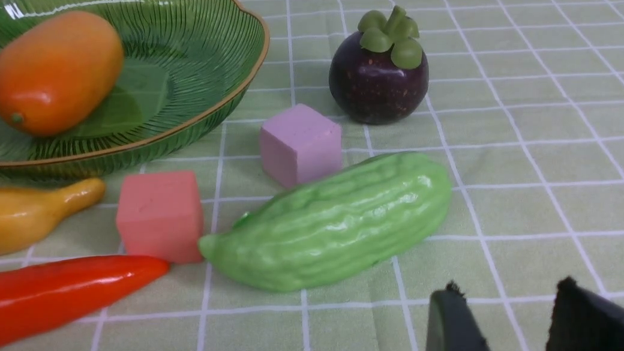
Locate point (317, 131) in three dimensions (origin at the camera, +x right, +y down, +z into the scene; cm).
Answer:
(0.3, -2.5, 31.0)

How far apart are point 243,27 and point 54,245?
21.4 centimetres

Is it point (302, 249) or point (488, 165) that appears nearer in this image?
point (302, 249)

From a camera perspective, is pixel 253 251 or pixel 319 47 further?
pixel 319 47

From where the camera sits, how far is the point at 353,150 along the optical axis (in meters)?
0.356

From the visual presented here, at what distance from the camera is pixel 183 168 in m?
0.345

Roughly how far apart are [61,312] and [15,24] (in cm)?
28.5

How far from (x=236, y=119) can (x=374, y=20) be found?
0.378 feet

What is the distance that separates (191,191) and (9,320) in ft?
0.329

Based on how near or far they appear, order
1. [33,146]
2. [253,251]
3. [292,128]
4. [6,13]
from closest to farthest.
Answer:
[253,251] < [292,128] < [33,146] < [6,13]

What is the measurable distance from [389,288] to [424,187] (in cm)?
5.3

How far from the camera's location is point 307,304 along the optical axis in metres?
0.264

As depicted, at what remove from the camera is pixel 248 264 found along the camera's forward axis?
24.2 cm

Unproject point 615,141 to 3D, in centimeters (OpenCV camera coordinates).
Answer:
(19.4, -2.2, 35.7)

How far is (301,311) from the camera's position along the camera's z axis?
0.261m

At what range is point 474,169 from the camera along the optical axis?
13.33 inches

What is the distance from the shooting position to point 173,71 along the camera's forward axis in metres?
0.434

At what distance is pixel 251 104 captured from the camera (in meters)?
0.400

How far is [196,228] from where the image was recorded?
27.3 centimetres

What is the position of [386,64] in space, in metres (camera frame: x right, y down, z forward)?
(0.046, -0.069, 0.342)

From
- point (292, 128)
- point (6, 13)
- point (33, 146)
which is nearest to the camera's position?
point (292, 128)

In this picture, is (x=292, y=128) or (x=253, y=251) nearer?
(x=253, y=251)

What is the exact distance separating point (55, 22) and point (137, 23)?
0.304ft
